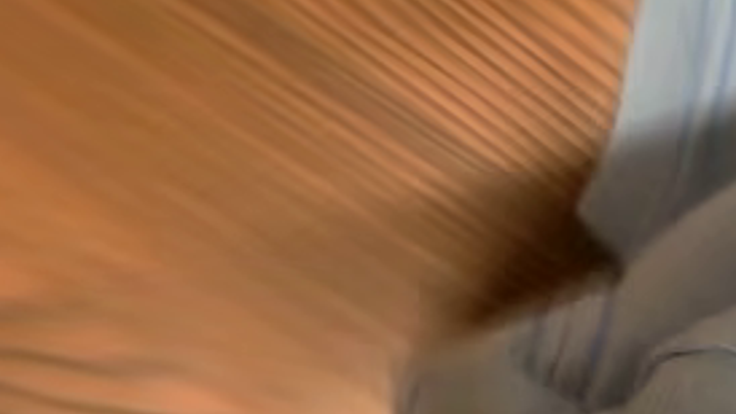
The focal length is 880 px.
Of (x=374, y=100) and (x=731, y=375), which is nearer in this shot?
(x=731, y=375)

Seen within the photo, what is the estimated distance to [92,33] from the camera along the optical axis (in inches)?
9.25

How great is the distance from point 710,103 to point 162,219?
142mm

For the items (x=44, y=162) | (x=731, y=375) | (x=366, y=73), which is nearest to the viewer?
(x=731, y=375)

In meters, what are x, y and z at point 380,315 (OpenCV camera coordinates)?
(0.004, 0.028, 0.228)

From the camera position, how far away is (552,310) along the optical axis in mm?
207

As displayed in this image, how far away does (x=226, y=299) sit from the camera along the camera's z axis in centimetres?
23.7

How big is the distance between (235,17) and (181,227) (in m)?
0.056

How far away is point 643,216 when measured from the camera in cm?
20.3

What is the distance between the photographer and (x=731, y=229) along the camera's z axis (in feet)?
0.650

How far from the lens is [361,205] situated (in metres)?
0.225

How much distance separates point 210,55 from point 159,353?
0.080 m

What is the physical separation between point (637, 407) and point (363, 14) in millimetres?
116

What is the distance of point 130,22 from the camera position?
232 millimetres

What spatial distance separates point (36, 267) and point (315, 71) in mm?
93

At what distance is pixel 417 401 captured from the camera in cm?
22.7

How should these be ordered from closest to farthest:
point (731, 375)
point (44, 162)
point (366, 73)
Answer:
point (731, 375) < point (366, 73) < point (44, 162)

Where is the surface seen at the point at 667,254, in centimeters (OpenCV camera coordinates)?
(7.1, 1.1, 20.0)

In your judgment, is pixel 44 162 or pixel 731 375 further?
pixel 44 162

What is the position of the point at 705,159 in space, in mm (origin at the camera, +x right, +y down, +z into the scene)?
(80, -11, 198)

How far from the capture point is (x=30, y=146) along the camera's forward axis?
0.799 ft

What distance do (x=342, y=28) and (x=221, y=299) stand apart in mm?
77
